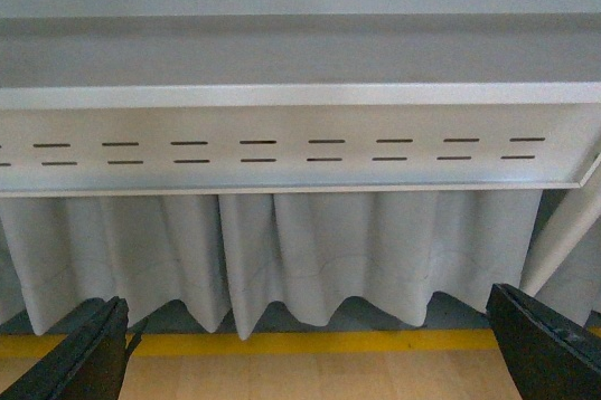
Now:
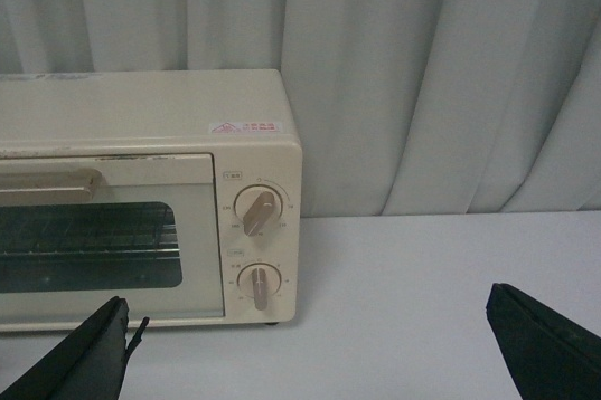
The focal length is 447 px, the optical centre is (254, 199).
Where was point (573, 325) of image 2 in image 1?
on the gripper
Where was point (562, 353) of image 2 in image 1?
on the gripper
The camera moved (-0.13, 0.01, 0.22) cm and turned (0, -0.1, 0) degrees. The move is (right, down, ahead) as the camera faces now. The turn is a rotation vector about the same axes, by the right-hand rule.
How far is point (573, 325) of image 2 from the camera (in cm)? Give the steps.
Same point in image 1: it moves with the camera, so can't triangulate
Depth ≈ 8.2 cm
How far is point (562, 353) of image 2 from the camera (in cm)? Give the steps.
Same point in image 1: it moves with the camera, so can't triangulate
Depth ≈ 7.8 cm
